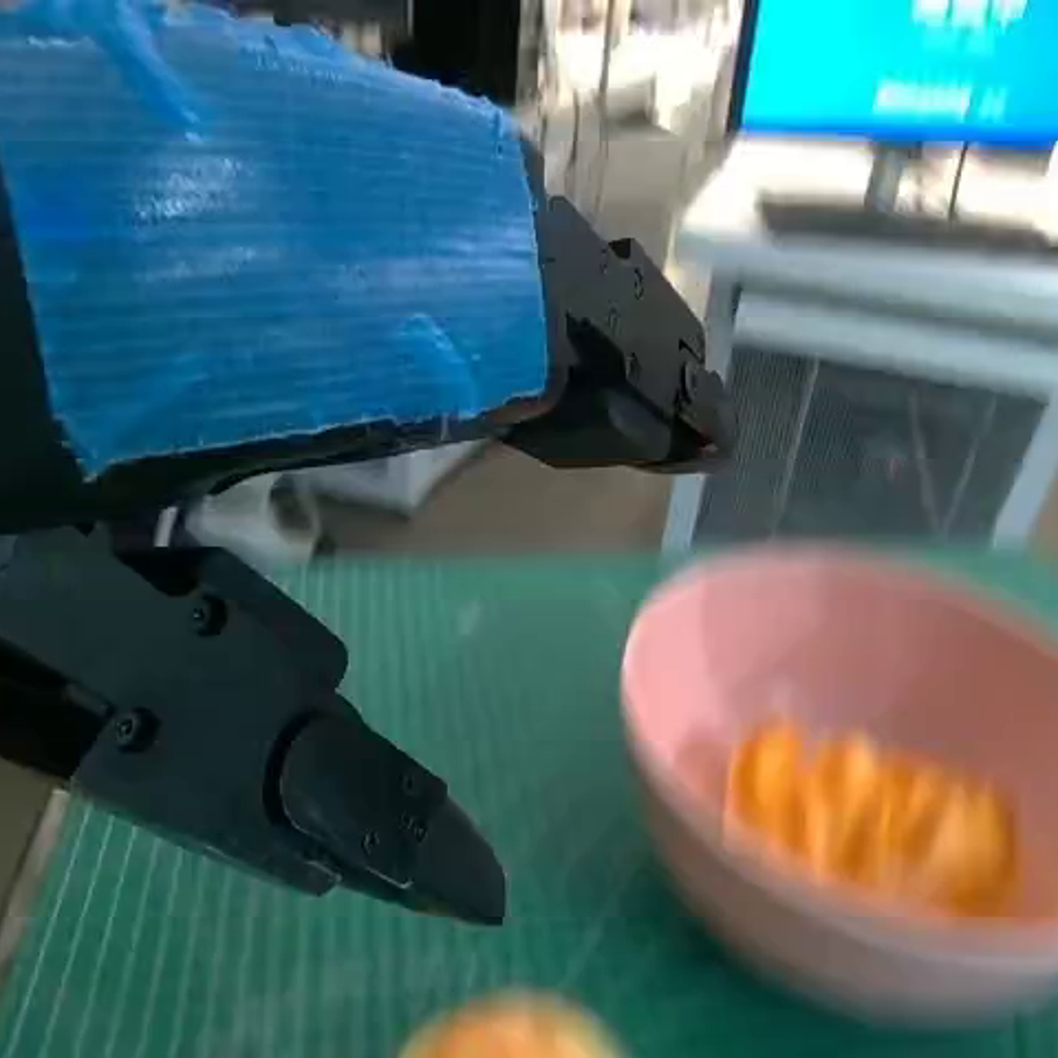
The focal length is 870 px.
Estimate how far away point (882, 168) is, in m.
1.105
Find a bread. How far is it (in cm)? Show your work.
Position in the image: (876, 805)
Edges: (729, 770), (1024, 868)
Size in the image = √((1024 - 729)² + (868 - 770)²) = 311 px
Real size ≈ 11.4 cm
Depth = focal length × real size / size in the image = 870 × 11.4 / 311 = 31.9 cm
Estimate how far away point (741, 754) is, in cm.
34.3
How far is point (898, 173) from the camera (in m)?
1.107
